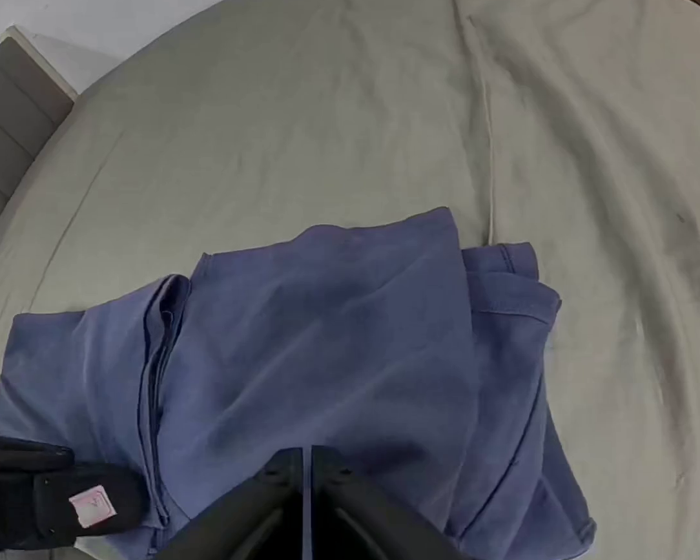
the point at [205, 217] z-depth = 0.281 metres.
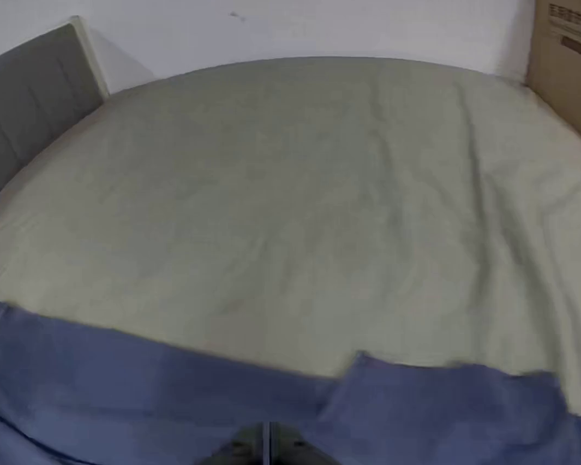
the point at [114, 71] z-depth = 0.997 metres.
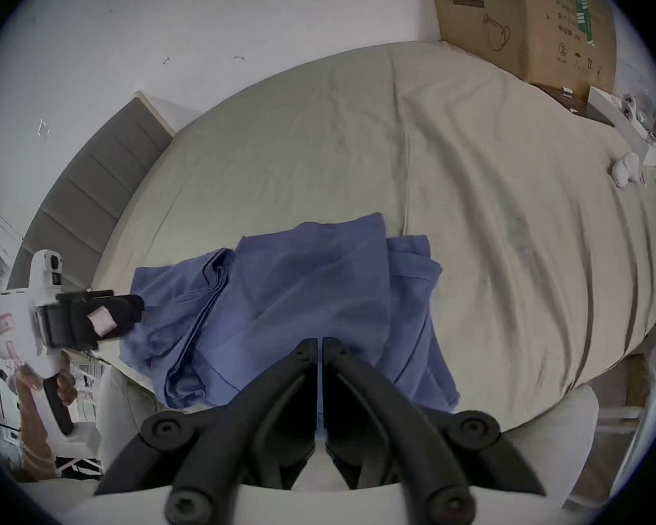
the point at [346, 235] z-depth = 0.214 metres.
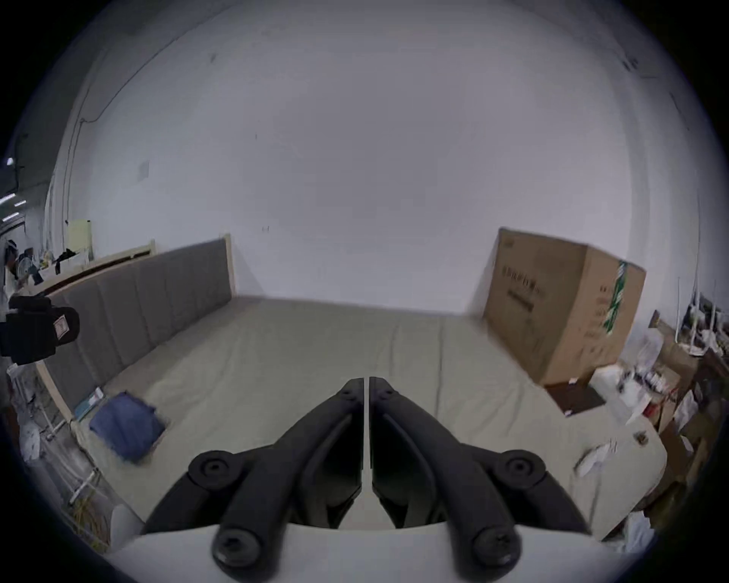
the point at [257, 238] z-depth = 1.099 metres.
